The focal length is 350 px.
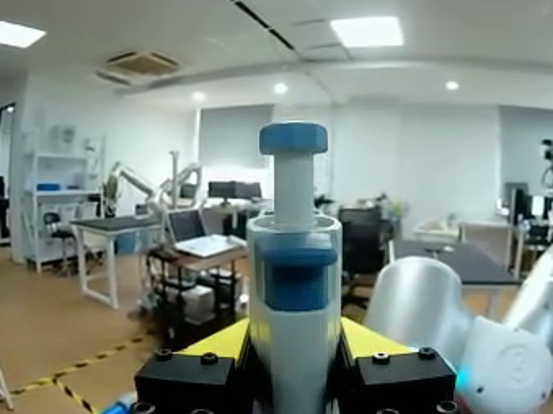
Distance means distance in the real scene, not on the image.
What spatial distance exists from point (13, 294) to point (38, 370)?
1.597 meters

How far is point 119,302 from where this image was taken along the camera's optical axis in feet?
9.920

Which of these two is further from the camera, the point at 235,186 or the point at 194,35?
the point at 235,186

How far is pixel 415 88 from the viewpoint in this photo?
4263mm

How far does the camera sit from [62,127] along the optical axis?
4058 mm

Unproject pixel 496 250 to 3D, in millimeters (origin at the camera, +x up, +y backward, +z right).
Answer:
(-672, -4337, 3220)

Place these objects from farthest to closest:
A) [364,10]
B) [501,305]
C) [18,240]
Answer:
[18,240] > [501,305] > [364,10]

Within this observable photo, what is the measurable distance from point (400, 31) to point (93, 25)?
2.871 metres

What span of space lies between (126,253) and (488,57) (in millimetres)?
5430

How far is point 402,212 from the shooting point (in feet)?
13.659

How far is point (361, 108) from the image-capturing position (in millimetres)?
5176

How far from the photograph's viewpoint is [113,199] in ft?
9.176

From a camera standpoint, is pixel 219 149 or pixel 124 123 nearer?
pixel 124 123

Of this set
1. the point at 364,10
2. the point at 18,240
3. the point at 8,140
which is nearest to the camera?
the point at 364,10

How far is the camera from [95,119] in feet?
15.352

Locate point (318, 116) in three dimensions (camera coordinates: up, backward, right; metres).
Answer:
(1.465, -5.460, 0.684)

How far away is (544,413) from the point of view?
1245 mm

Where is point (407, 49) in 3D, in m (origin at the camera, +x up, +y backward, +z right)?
(1.635, -3.162, 1.351)

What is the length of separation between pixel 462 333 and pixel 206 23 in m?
3.249

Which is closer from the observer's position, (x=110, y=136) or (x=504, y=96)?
(x=504, y=96)

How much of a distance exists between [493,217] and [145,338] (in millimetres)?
4779

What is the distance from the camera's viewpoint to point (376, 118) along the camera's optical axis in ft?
16.698

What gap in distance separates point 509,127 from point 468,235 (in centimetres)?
177.9
